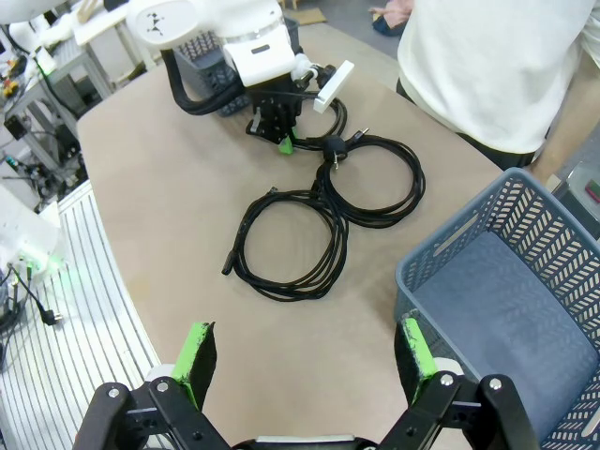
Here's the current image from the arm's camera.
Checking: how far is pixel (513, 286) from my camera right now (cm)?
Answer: Roughly 39.5 cm.
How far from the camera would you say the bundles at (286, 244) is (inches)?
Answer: About 18.9 in.
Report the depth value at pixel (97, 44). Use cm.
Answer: That's 209.6 cm.
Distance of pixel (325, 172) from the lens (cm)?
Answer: 51.8 cm from the camera.
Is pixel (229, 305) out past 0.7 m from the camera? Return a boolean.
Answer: false
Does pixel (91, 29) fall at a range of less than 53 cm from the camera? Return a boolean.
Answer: false
